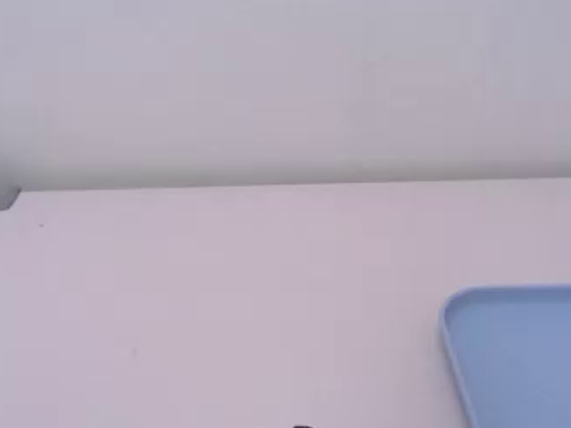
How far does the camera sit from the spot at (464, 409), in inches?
14.1in

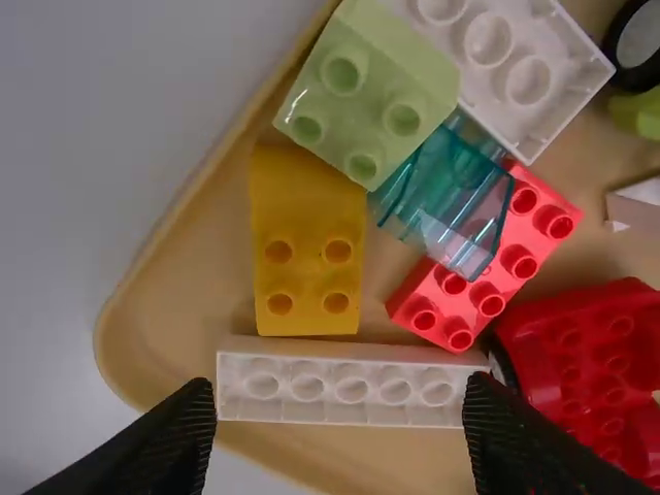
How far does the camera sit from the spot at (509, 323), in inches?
5.6in

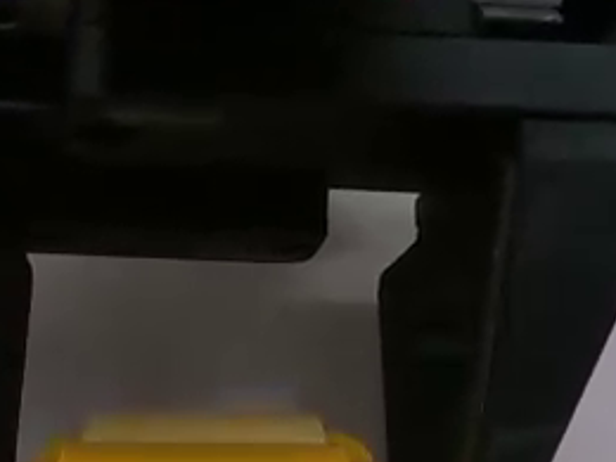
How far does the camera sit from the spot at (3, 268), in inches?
4.7in

